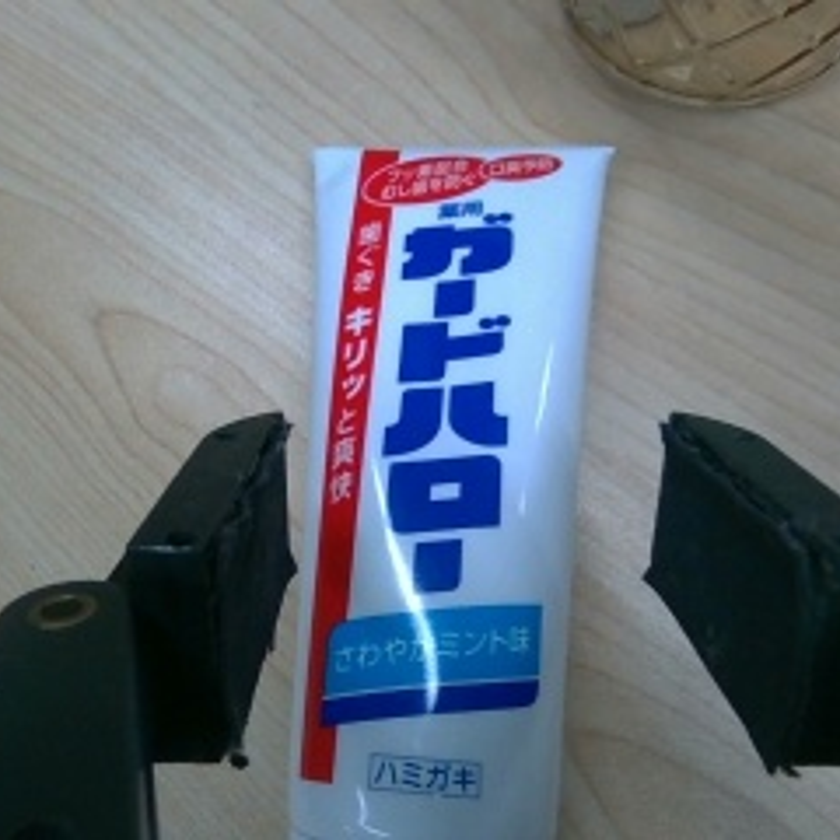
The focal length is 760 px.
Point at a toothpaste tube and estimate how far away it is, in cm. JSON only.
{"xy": [456, 229], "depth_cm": 14.0}
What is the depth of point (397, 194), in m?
0.145
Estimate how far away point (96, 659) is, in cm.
6.1
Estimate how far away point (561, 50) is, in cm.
17.1
